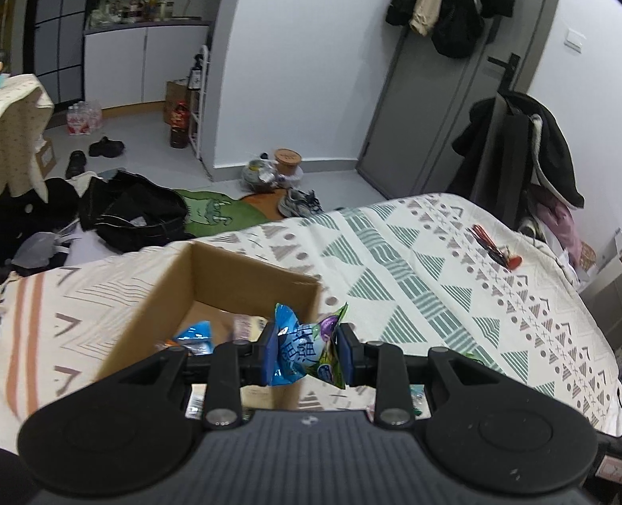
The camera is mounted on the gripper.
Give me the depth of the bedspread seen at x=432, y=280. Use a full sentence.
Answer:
From the viewpoint of this photo, the bedspread seen at x=432, y=280 is 49.8 cm away.
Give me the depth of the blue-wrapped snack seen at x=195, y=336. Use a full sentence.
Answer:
From the viewpoint of this photo, the blue-wrapped snack seen at x=195, y=336 is 29.5 cm away.
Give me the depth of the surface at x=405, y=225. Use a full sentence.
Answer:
From the viewpoint of this photo, the surface at x=405, y=225 is 60.5 cm away.
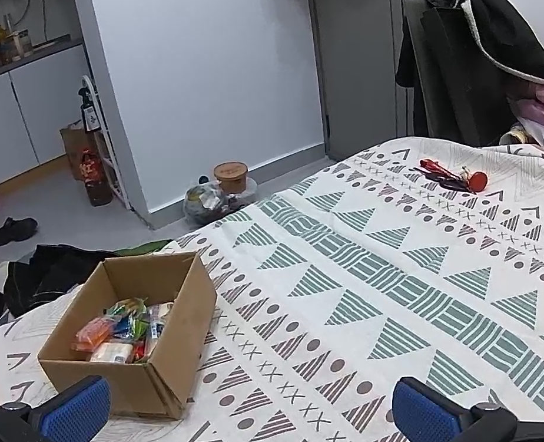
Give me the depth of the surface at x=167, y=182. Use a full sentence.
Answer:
From the viewpoint of this photo, the surface at x=167, y=182 is 175.7 cm away.
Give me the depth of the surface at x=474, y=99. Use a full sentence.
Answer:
From the viewpoint of this photo, the surface at x=474, y=99 is 93.1 cm away.
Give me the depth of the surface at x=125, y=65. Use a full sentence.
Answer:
From the viewpoint of this photo, the surface at x=125, y=65 is 147.5 cm away.
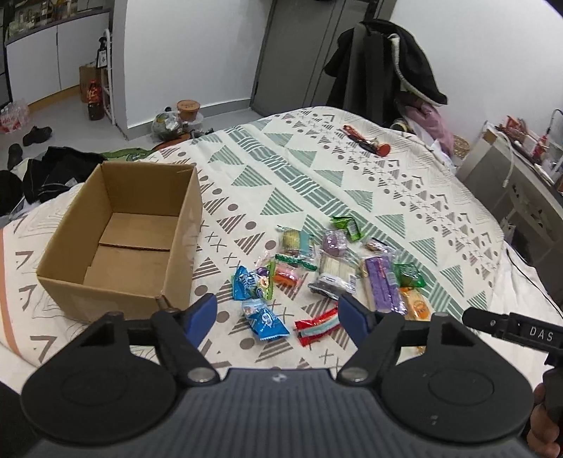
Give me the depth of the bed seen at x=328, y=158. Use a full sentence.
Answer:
From the viewpoint of this photo, the bed seen at x=328, y=158 is 60.1 cm away.
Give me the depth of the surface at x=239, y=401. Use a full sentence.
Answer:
From the viewpoint of this photo, the surface at x=239, y=401 is 5.0 cm away.
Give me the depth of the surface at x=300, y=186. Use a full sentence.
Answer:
From the viewpoint of this photo, the surface at x=300, y=186 is 51.4 cm away.
